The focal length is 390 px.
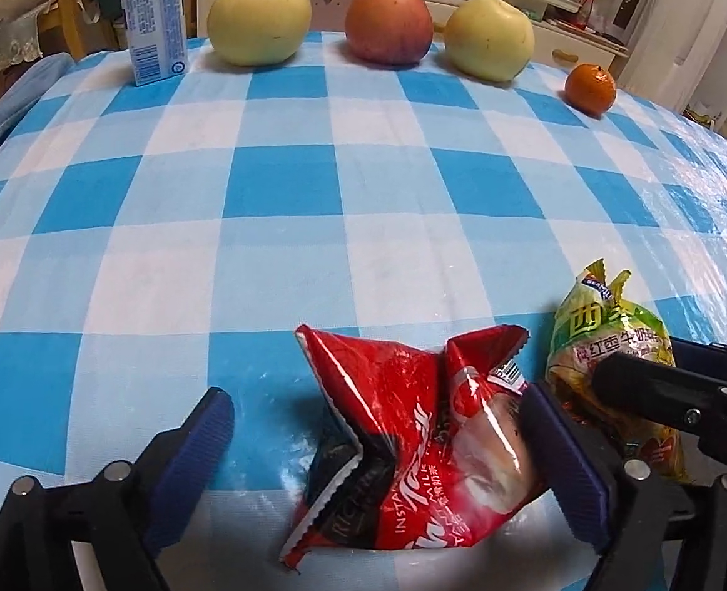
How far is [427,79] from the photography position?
268 millimetres

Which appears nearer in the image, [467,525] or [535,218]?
[467,525]

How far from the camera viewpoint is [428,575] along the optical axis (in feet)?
0.311

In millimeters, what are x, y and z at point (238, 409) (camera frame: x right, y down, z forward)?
(-42, 38, 118)

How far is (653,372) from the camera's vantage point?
92 millimetres

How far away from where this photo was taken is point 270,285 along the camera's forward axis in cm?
14.7

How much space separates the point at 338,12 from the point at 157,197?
3.751 ft

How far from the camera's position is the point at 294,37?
0.237m

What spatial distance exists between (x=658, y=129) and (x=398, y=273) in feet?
1.378

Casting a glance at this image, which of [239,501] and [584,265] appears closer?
[239,501]

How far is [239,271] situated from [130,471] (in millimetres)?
95

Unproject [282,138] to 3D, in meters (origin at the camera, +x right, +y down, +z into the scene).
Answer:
(-0.046, -0.088, 0.200)

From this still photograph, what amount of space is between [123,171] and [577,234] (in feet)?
0.834

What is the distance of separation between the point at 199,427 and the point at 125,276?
0.087 m

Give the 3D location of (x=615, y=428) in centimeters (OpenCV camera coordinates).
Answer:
(8.6, 4.7, 10.6)

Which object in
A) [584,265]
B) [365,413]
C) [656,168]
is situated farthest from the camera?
[656,168]

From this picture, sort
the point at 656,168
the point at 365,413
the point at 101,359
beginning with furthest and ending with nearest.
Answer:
1. the point at 656,168
2. the point at 101,359
3. the point at 365,413

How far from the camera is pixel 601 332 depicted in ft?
0.381

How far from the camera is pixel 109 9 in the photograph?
0.823 metres

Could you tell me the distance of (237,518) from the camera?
0.324 ft

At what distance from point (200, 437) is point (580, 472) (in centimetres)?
9.2

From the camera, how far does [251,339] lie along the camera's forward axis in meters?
0.133

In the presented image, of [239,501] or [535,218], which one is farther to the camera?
[535,218]
